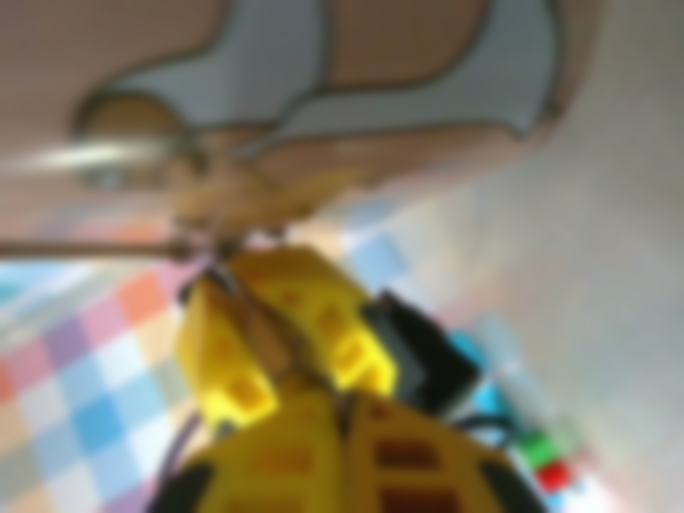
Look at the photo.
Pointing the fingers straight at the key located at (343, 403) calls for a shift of 0.000 metres left and 0.010 metres up.
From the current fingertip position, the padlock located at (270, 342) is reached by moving 0.017 metres left, 0.010 metres up and 0.014 metres forward.
